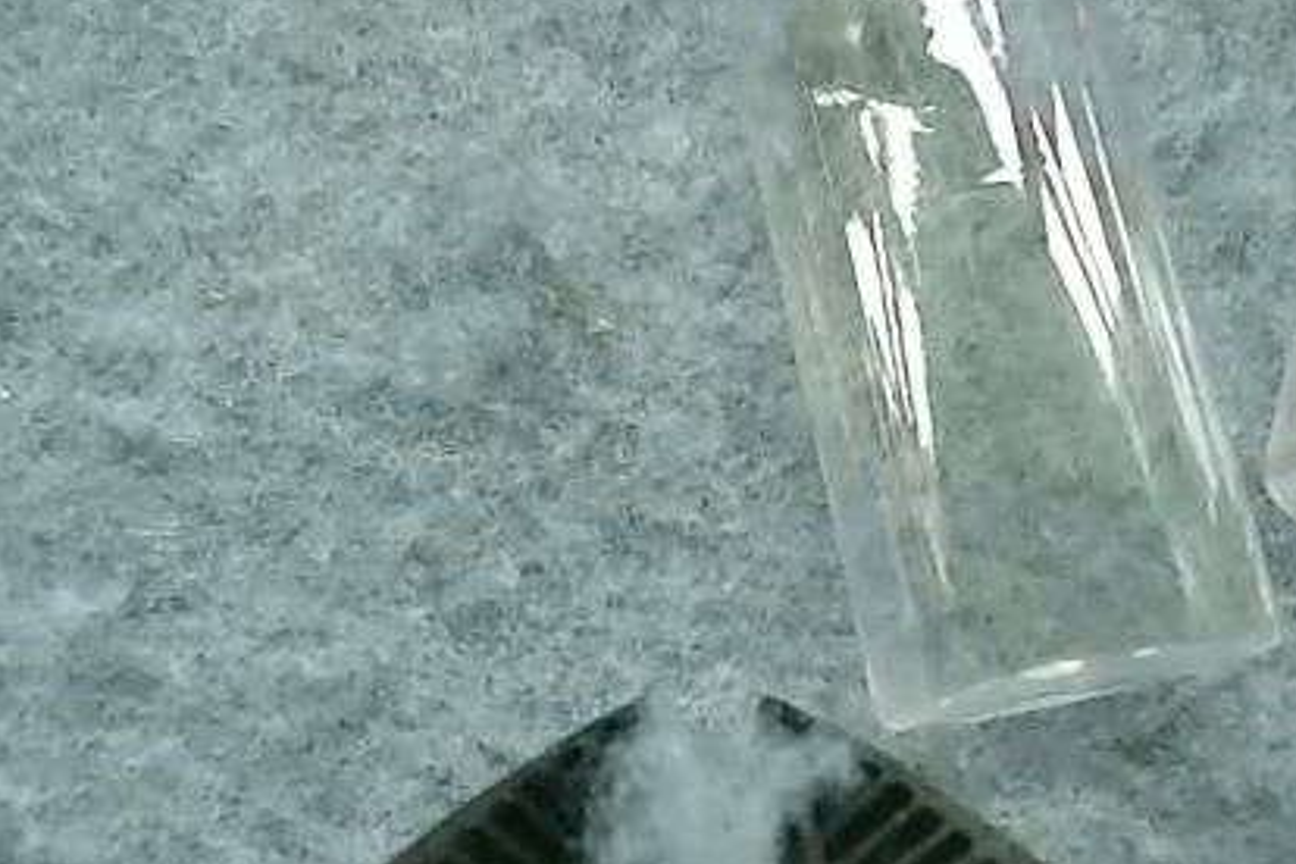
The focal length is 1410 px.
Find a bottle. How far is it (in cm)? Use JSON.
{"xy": [1047, 533], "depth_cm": 17.1}
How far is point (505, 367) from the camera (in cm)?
17.5
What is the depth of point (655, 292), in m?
0.177
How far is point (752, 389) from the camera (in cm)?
17.4
